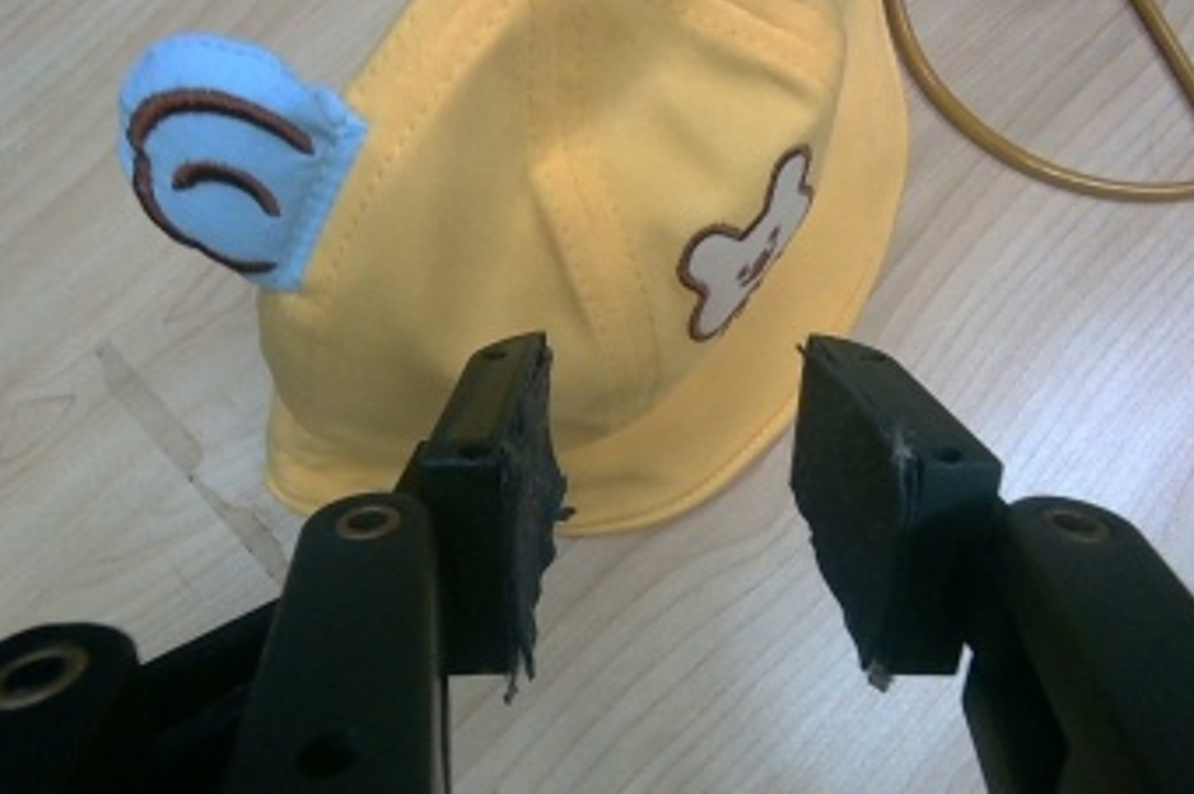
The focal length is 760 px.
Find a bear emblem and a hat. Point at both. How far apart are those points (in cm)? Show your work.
Bear emblem: pixel (747, 246), depth: about 16.5 cm
Hat: pixel (600, 218), depth: about 15.1 cm
Gap across the image: about 3.2 cm
Depth gap = 16.5 - 15.1 = 1.4 cm
Distance = sqrt(gap across the image^2 + depth gap^2) = sqrt(3.2^2 + 1.4^2) = 3.5 cm
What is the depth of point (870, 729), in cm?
21.5
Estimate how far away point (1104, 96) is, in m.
0.251
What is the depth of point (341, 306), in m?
0.148
